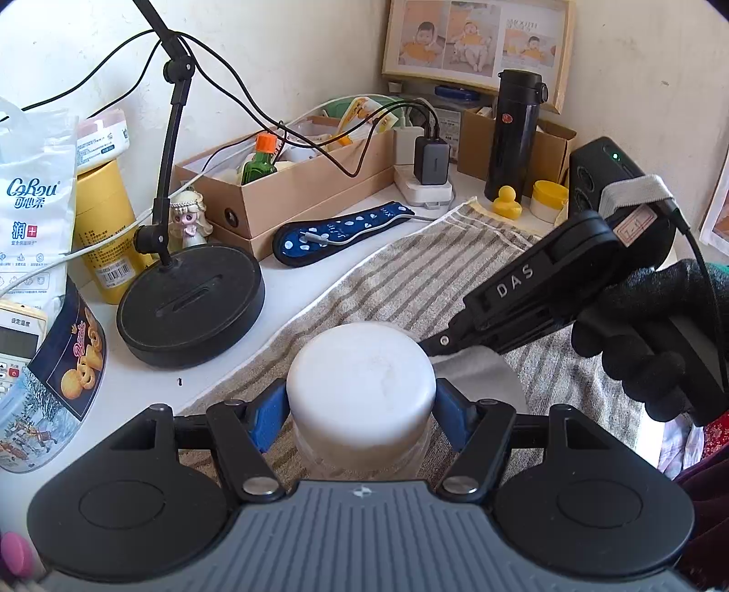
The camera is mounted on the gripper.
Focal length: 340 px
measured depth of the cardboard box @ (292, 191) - 36.9 cm.
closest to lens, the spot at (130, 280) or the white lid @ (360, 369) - The white lid @ (360, 369).
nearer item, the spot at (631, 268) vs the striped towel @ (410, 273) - The spot at (631, 268).
